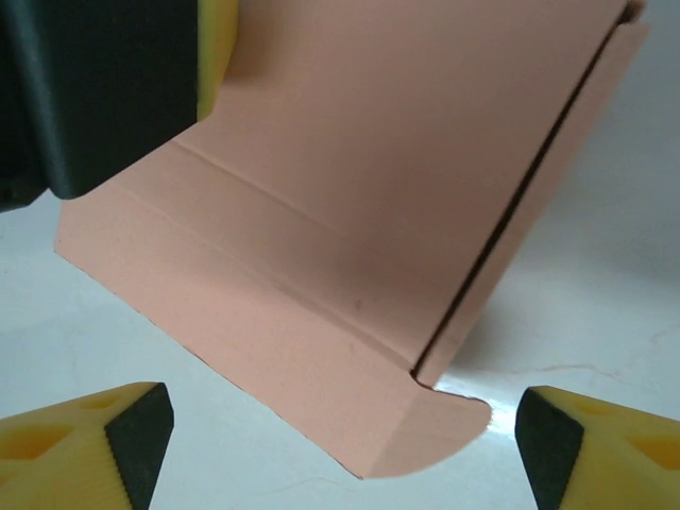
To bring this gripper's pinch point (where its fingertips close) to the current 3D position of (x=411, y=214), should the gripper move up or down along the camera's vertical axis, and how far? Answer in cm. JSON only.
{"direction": "up", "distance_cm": 4.4}

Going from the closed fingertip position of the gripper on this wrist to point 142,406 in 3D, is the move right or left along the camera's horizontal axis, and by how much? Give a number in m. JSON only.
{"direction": "left", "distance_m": 0.040}

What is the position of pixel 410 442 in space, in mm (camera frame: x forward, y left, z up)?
(119, -21, -54)

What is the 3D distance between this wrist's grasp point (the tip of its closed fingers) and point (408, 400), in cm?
2.9

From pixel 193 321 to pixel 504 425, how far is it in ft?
0.381

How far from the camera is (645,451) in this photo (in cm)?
6.9

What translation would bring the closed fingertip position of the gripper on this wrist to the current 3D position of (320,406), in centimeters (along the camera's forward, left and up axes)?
(3.2, 0.7, -1.2)

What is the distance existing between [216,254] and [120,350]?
0.131m

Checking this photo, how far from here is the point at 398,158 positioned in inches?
4.18

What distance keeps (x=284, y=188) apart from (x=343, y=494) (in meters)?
0.140

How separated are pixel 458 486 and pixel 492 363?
0.053 m

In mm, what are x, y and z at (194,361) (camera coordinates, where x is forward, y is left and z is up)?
(204, 70, -52)

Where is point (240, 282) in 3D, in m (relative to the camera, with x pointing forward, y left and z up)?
(0.131, 0.030, -0.008)

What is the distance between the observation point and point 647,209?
124mm

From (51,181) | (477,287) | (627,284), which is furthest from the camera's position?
(627,284)

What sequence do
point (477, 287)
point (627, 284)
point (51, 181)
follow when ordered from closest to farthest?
point (51, 181)
point (477, 287)
point (627, 284)

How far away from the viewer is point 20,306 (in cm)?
25.3

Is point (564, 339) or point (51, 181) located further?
point (564, 339)

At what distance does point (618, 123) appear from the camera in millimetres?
124

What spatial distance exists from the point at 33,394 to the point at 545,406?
0.301 metres

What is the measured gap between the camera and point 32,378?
0.260m

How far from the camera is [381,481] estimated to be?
17.4 centimetres

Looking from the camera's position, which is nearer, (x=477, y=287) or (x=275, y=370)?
(x=477, y=287)

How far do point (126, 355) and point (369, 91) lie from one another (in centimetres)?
19.2

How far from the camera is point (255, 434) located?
0.643 feet

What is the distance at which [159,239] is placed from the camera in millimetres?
140
